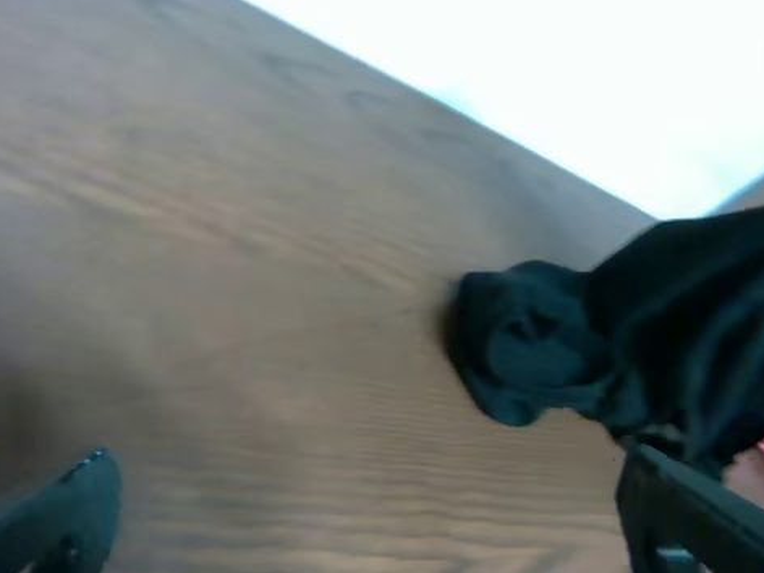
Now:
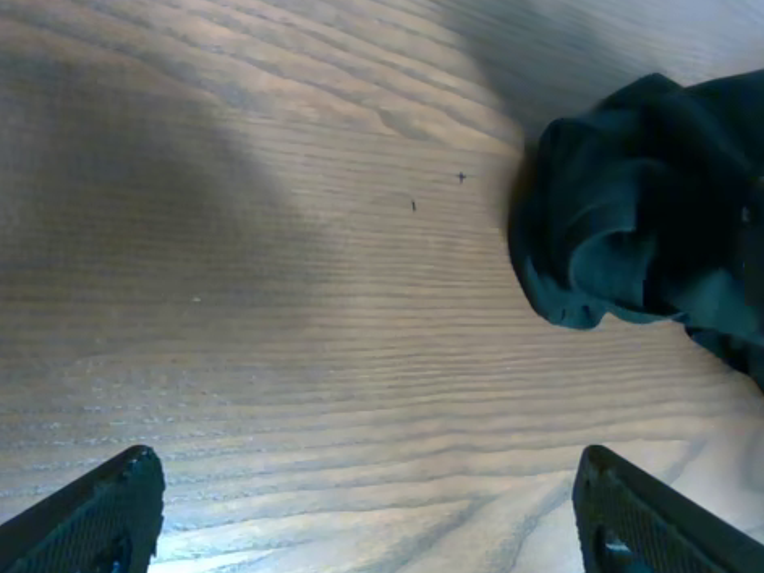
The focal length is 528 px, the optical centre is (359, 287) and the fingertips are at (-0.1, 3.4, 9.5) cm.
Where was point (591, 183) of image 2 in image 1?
[494, 297]
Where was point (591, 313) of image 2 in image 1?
[528, 409]
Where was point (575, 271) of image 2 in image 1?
[494, 358]
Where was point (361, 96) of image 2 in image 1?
[326, 253]
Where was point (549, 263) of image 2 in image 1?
[478, 362]
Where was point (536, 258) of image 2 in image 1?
[472, 365]
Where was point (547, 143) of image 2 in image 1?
[462, 286]
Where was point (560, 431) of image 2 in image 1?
[522, 512]
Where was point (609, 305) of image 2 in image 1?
[539, 394]
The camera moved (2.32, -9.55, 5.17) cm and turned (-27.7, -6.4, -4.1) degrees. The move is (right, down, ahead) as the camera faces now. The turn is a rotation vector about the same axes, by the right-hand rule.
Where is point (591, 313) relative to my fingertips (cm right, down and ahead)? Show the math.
Same point in image 1: (528, 409)
Lens distortion: small
Without the rotation = (528, 409) rotated by (27.7, 6.4, 4.1) degrees = (597, 163)
Disparity in y = 163 - 313 = -150 px
Pixels from centre = 163 - 287 = -124 px
Depth = (focal length * move down - pixels from centre * move ahead) / disparity = (528 * (-9.55) - (-124) * 5.17) / (-150) = (-5042.4 - (-641.08)) / (-150) = -4401.32 / (-150) = 29.3 cm
Right of the camera = (x - centre x) * depth / focal length = (591 - 359) * 29.3 / 528 = 12.9 cm
Down from the camera = (y - centre y) * depth / focal length = (313 - 287) * 29.3 / 528 = 1.4 cm
Offset = (right, down, depth) - fingertips = (12.9, 1.4, 29.3) - (-0.1, 3.4, 9.5) = (13.0, -2.0, 19.8) cm
Between the fingers? no
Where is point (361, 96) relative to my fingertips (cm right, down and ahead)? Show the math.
Same point in image 1: (326, 253)
Lens distortion: small
Without the rotation = (326, 253) rotated by (27.7, 6.4, 4.1) degrees = (399, -36)
Disparity in y = -36 - 96 = -132 px
Pixels from centre = -36 - 287 = -323 px
Depth = (focal length * move down - pixels from centre * move ahead) / disparity = (528 * (-9.55) - (-323) * 5.17) / (-132) = (-5042.4 - (-1669.91)) / (-132) = -3372.49 / (-132) = 25.5 cm
Right of the camera = (x - centre x) * depth / focal length = (361 - 359) * 25.5 / 528 = 0.1 cm
Down from the camera = (y - centre y) * depth / focal length = (96 - 287) * 25.5 / 528 = -9.2 cm
Offset = (right, down, depth) - fingertips = (0.1, -9.2, 25.5) - (-0.1, 3.4, 9.5) = (0.2, -12.6, 16.0) cm
Between the fingers? no
